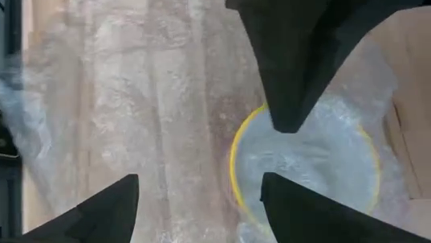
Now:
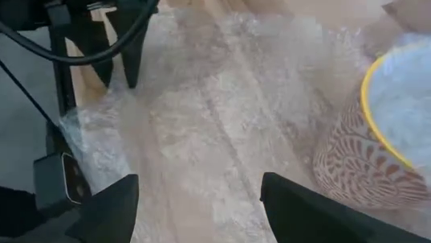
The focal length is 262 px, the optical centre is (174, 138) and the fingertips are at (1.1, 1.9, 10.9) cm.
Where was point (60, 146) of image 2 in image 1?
out of view
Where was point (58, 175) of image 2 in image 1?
out of view
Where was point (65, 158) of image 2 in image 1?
out of view
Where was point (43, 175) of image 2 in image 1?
out of view
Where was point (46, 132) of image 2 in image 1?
out of view
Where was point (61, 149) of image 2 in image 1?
out of view
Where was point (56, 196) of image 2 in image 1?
out of view
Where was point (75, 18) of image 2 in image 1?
out of view
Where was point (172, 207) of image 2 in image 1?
[90, 179]
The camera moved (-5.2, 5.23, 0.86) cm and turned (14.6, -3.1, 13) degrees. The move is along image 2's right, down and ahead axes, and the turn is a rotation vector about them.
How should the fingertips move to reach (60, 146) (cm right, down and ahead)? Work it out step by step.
Same point in image 1: out of view, so can't triangulate
Depth ≈ 24.8 cm
Right of the camera = (x − centre x) × depth ÷ focal length = (60 − 174) × 24.8 ÷ 262 = -10.8 cm
Down from the camera = (y − centre y) × depth ÷ focal length = (146 − 138) × 24.8 ÷ 262 = 0.8 cm
Offset = (right, down, depth) − fingertips = (-10.8, 0.8, 24.8) − (1.1, 1.9, 10.9) = (-11.9, -1.1, 13.9) cm
Is that point where the fingertips would close? no
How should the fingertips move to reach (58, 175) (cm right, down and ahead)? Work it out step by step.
Same point in image 1: out of view, so can't triangulate
Depth ≈ 21.0 cm
Right of the camera = (x − centre x) × depth ÷ focal length = (58 − 174) × 21.0 ÷ 262 = -9.3 cm
Down from the camera = (y − centre y) × depth ÷ focal length = (175 − 138) × 21.0 ÷ 262 = 3.0 cm
Offset = (right, down, depth) − fingertips = (-9.3, 3.0, 21.0) − (1.1, 1.9, 10.9) = (-10.4, 1.1, 10.1) cm
Is that point where the fingertips would close? no
